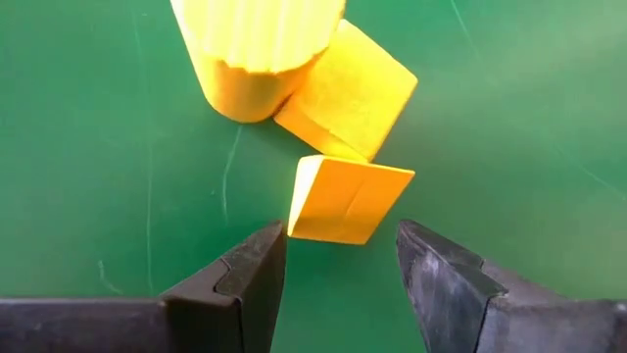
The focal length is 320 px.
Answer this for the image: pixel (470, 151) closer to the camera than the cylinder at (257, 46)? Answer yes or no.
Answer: No.
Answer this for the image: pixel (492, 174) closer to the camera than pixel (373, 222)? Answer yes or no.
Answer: No.
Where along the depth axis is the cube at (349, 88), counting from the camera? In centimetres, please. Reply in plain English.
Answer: Roughly 8.5 centimeters.
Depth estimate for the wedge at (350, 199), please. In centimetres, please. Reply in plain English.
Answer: I'd estimate 9.6 centimeters.
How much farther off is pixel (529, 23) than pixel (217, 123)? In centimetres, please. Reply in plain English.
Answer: 3.3 centimeters behind.
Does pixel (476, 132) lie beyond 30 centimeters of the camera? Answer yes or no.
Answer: No.
